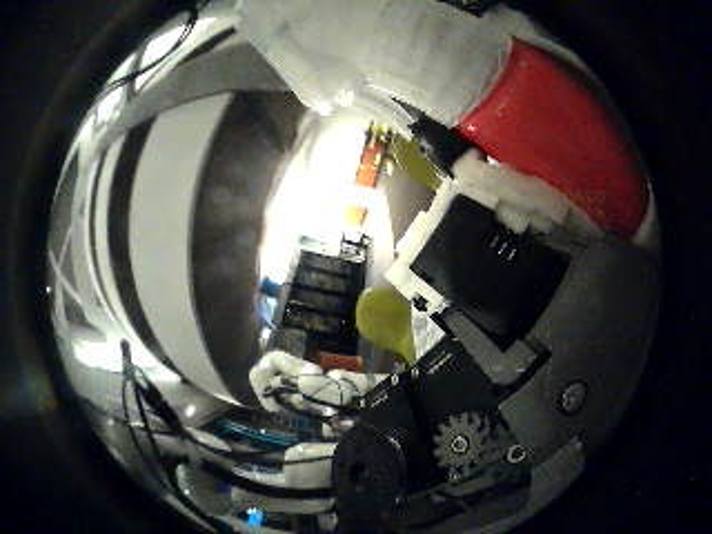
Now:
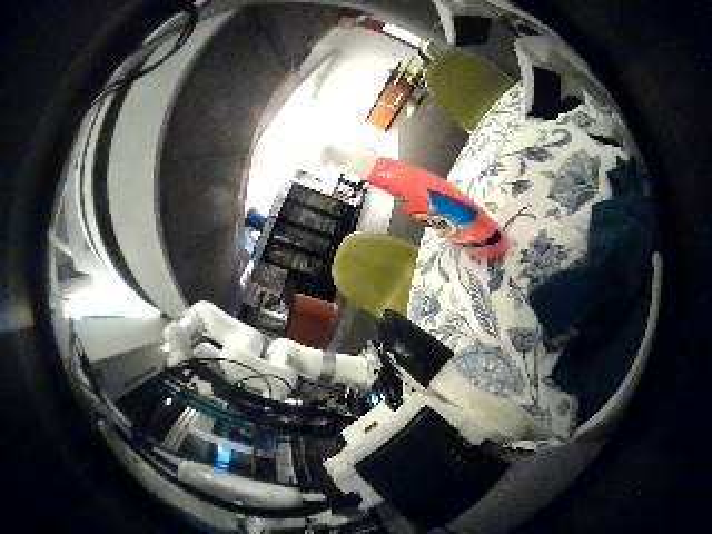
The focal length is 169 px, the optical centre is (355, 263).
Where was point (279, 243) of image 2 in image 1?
[295, 307]
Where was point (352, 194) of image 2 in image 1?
[356, 252]
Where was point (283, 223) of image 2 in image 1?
[297, 288]
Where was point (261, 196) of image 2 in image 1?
[273, 267]
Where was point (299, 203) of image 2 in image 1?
[309, 267]
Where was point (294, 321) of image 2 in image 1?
hidden
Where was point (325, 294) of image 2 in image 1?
[347, 349]
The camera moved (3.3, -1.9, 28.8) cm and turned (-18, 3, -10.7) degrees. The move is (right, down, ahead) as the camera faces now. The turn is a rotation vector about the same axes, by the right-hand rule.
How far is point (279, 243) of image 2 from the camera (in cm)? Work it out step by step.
In image 1: (295, 307)
Lens distortion: small
Corrected for the turn = (295, 307) rotated by (18, -3, 10.7) degrees = (284, 241)
Disparity in x = 284 - 279 = 5 px, too small to triangulate
Depth ~ 349.7 cm
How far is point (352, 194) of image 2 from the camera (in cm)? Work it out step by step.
In image 1: (356, 252)
Lens distortion: small
Corrected for the turn = (356, 252) rotated by (18, -3, 10.7) degrees = (354, 196)
Disparity in x = 354 - 352 = 2 px, too small to triangulate
Depth ~ 422.5 cm
